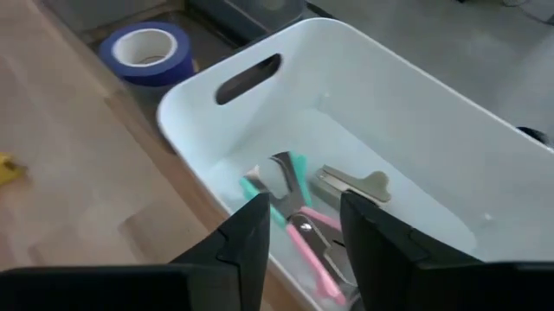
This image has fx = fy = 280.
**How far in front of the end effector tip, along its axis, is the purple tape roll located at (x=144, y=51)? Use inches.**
approx. 5.4 inches

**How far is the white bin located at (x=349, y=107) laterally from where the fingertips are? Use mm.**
right: 42 millimeters

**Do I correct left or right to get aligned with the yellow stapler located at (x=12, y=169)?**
left

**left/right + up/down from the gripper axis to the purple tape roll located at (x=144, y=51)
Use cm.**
left: 11.9 centimeters, up: 5.6 centimeters

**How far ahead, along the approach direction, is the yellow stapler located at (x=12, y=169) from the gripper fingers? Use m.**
approx. 0.083 meters

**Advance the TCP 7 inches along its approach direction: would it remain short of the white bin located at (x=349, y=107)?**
nope

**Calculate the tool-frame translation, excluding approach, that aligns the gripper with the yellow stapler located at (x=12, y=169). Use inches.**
left: 7.9 inches, down: 0.9 inches

